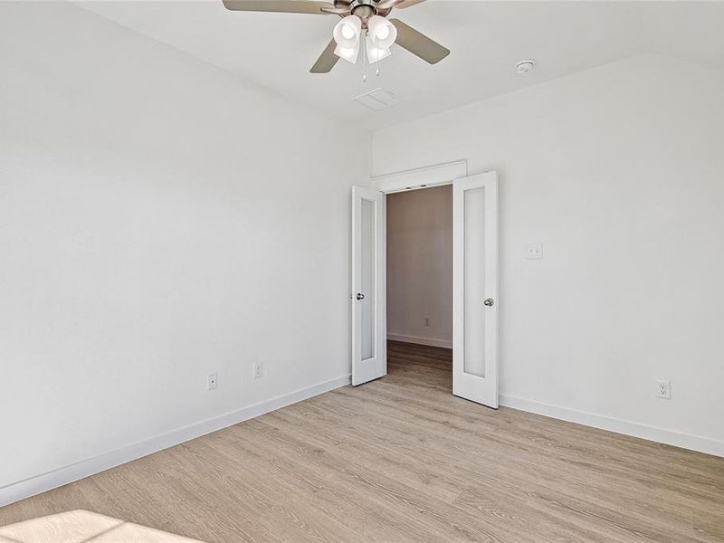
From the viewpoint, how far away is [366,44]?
82.0 inches

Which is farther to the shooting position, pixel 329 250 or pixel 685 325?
pixel 329 250

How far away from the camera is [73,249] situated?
2267 mm

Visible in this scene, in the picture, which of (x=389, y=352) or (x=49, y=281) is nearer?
(x=49, y=281)

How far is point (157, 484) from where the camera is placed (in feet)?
7.35

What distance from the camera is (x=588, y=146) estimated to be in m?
3.10

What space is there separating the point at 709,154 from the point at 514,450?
234 centimetres

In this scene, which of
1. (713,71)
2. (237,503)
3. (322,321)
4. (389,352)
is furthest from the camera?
(389,352)

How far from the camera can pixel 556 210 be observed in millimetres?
3260

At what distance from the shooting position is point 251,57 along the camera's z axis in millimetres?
2835

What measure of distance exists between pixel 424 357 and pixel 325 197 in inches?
105

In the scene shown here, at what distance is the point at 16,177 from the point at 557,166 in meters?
3.63

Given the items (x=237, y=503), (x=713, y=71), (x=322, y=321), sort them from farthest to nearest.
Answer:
(x=322, y=321), (x=713, y=71), (x=237, y=503)

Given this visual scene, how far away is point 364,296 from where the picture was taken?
4.23 m

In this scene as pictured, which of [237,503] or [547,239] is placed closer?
[237,503]

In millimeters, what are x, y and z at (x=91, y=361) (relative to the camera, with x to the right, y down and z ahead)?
(-1609, 536, 2338)

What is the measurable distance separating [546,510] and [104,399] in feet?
8.40

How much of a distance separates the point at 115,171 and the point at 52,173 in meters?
0.33

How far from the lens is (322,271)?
3890mm

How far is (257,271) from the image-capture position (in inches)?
130

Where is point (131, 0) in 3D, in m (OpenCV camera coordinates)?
(-1.31, -1.54, 2.23)

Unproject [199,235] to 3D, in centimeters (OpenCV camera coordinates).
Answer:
(-119, -26, 289)

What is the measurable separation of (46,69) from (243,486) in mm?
2576
